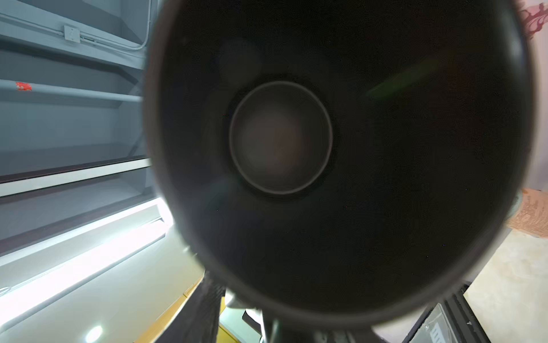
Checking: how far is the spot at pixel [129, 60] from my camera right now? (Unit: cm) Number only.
184.0
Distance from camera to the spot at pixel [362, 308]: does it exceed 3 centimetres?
Yes
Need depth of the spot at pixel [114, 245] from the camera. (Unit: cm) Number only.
63.2
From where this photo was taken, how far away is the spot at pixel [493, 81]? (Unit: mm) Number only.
44
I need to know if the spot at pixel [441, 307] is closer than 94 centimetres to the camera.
Yes
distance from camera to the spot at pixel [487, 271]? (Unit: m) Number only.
0.405
